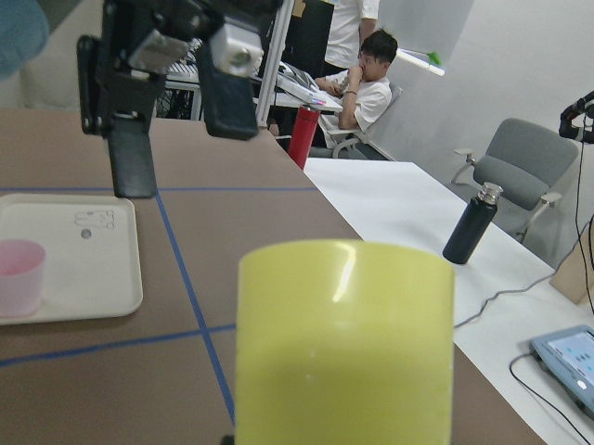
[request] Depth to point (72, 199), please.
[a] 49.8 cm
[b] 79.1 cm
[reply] [b] 79.1 cm
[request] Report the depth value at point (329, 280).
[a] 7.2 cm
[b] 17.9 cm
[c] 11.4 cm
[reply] [c] 11.4 cm
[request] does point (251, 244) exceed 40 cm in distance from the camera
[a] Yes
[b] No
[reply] [a] Yes
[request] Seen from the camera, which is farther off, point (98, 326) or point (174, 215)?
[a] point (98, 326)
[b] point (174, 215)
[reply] [b] point (174, 215)
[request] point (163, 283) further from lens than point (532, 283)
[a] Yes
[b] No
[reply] [b] No
